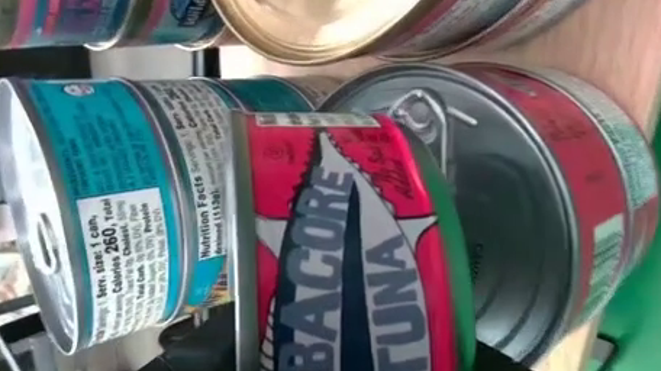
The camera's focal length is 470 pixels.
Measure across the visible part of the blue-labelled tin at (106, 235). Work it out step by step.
Real size: about 7.4 cm
Edge pixels: (64, 81), (132, 331)
Size in the image = sqrt((132 - 64)^2 + (331 - 81)^2) = 259 px
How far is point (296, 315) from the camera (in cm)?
6.9
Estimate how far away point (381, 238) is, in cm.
7.3
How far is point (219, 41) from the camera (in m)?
0.188
